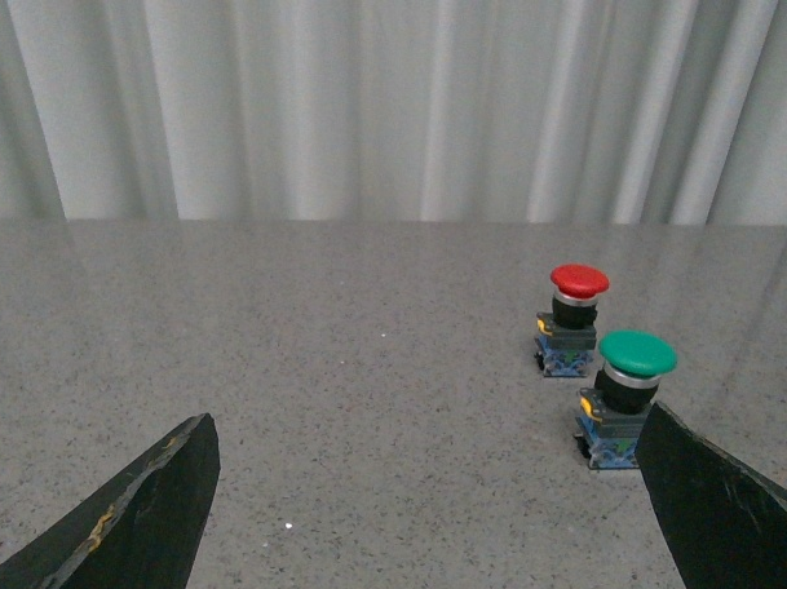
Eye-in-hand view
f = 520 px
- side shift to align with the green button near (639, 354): Right: 0.131 m.
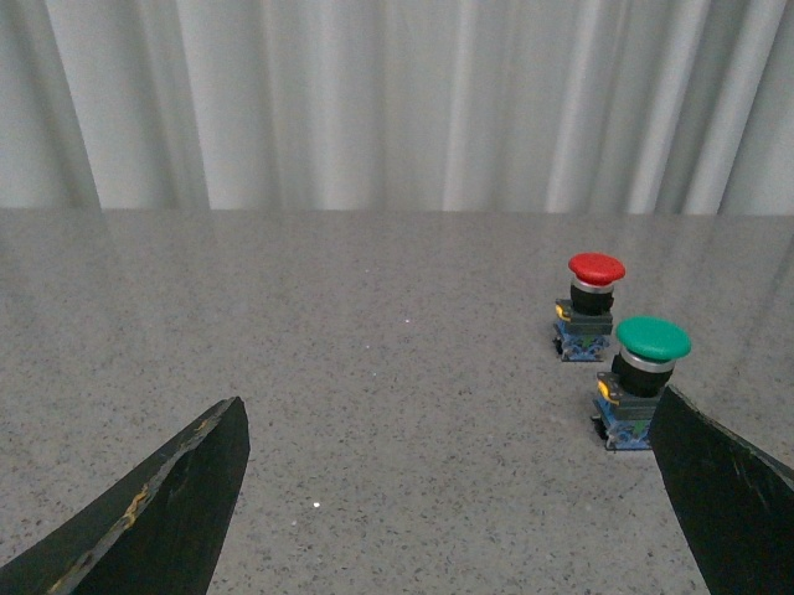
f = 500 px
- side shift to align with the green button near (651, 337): Right: 0.131 m.
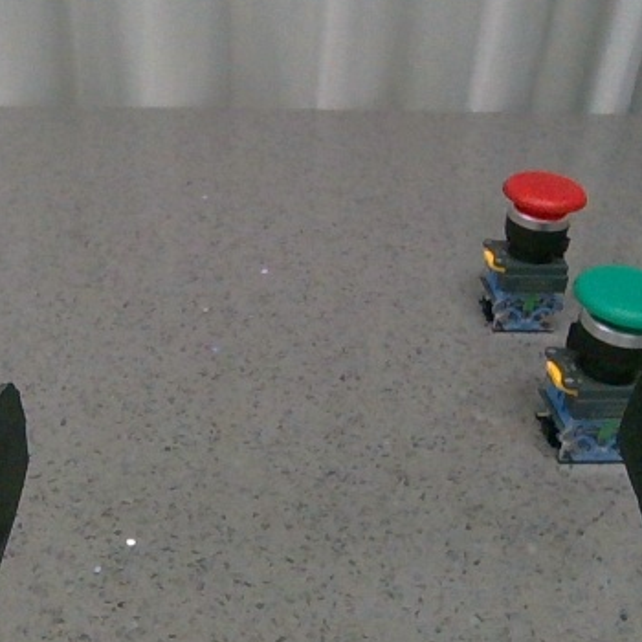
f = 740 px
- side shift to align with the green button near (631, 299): Right: 0.134 m.
